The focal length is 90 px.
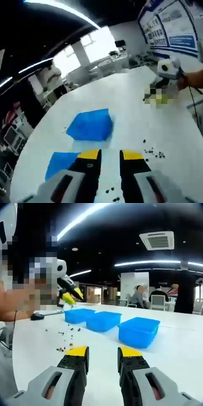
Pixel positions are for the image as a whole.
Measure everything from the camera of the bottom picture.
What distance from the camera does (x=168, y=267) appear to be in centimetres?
327.7

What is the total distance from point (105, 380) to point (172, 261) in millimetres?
4148

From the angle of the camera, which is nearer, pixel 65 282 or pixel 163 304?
pixel 65 282

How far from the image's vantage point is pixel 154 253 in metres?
2.359

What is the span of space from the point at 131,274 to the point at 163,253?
82.89 inches

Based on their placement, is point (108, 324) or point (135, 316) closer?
point (108, 324)

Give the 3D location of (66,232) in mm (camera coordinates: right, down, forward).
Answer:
(-993, -2021, 1760)

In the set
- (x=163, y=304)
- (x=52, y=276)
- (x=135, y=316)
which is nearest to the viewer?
(x=52, y=276)

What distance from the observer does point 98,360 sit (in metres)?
0.182

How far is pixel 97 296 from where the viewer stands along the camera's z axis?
4.561 metres

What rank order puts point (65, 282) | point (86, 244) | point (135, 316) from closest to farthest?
1. point (65, 282)
2. point (135, 316)
3. point (86, 244)

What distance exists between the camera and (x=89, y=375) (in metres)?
0.131

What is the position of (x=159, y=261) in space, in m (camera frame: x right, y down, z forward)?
(2.352, -1.750, 2.784)

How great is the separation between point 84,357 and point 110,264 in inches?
176.50

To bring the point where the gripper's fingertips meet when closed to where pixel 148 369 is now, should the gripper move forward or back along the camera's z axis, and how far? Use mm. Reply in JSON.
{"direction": "back", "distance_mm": 77}

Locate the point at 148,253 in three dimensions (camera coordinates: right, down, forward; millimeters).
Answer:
(1697, -1853, 2479)

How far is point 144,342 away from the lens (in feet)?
0.726

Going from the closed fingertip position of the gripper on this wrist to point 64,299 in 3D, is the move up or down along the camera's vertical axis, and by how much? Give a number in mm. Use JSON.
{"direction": "up", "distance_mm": 73}

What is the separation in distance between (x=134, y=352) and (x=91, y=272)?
478.0cm

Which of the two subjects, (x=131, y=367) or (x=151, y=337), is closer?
(x=131, y=367)

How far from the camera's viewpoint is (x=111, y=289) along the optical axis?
4557mm

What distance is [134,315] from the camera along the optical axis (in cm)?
67.3

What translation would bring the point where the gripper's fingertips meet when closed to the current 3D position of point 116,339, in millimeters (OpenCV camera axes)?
(37, 66, 166)

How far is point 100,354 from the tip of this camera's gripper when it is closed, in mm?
111

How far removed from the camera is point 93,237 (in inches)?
82.00

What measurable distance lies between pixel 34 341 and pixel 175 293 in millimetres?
5260

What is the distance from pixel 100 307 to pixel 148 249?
252.7 centimetres
